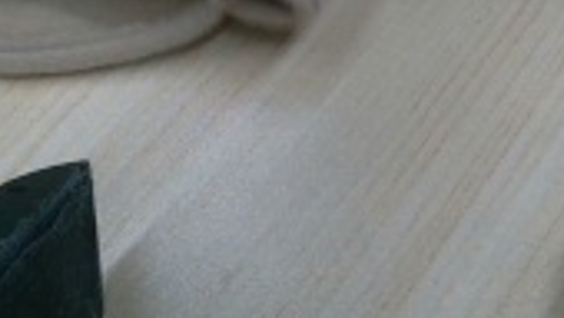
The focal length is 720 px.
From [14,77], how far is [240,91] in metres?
0.04

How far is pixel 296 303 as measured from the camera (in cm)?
10.5

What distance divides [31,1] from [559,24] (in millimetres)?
95

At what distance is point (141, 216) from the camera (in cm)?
11.3

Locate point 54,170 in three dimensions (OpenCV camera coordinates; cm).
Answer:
(-2.7, 0.1, 8.7)

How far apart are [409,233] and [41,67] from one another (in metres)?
0.07

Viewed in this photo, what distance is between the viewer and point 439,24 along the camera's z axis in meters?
0.13

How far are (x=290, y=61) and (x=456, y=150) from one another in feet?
0.11

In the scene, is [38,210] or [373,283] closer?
[38,210]

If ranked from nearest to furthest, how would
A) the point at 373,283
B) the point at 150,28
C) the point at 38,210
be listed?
1. the point at 38,210
2. the point at 373,283
3. the point at 150,28

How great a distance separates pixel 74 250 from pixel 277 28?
2.35 inches

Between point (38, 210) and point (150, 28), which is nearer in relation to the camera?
point (38, 210)

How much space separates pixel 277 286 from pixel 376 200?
0.068 ft

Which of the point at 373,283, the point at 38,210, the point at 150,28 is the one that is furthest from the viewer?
the point at 150,28

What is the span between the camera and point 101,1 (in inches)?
5.20

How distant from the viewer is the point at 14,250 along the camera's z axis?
0.232 feet

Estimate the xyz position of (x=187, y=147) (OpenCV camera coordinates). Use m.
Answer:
(-0.015, -0.002, 0.118)

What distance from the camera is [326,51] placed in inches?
4.95

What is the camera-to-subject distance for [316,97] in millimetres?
121

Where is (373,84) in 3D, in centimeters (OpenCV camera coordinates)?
(1.6, -1.3, 12.2)

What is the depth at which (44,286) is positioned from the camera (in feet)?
0.25

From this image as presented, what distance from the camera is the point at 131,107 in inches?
4.81
